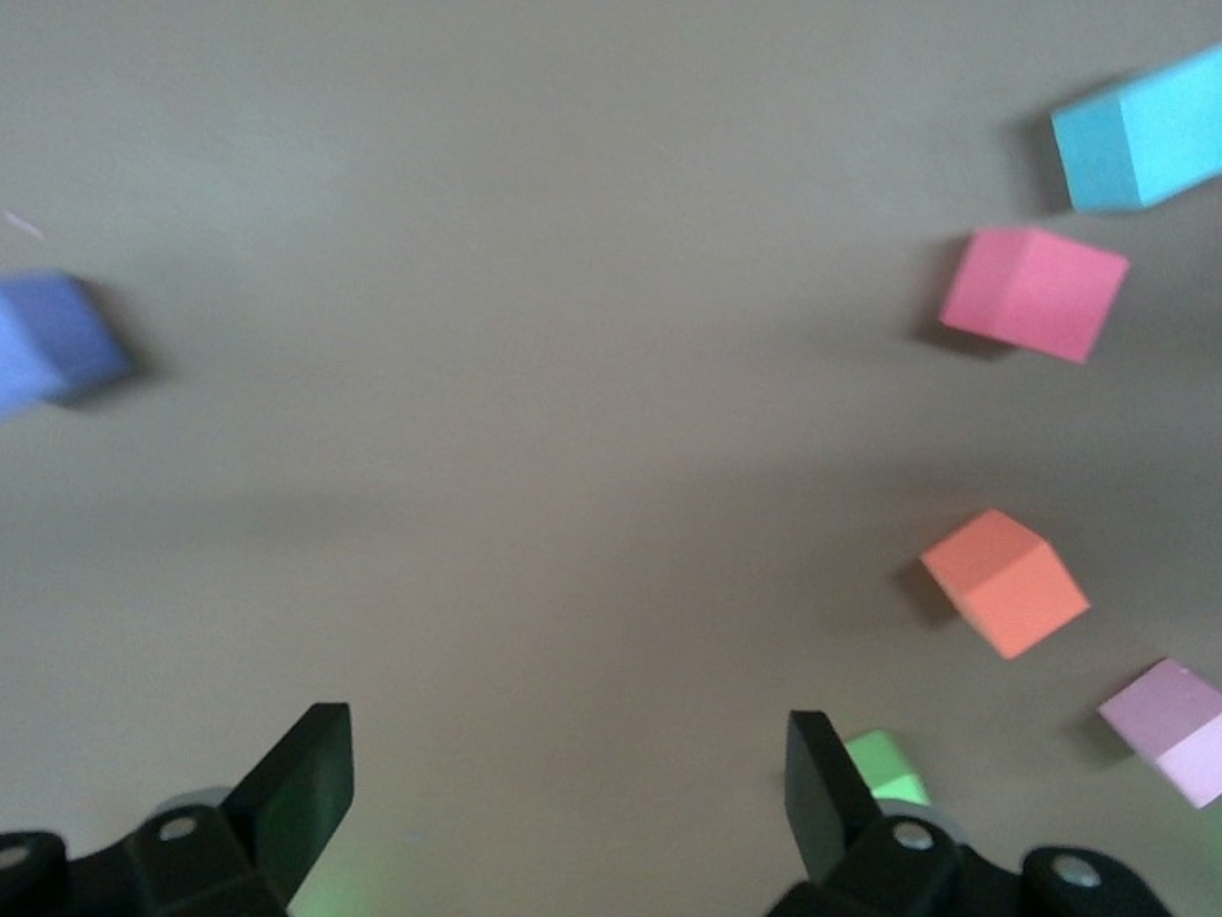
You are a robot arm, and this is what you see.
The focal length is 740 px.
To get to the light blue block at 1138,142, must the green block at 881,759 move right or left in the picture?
right
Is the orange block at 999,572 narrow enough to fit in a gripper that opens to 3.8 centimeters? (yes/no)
no
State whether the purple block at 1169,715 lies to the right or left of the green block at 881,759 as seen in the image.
right
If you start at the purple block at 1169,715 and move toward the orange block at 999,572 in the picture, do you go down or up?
up
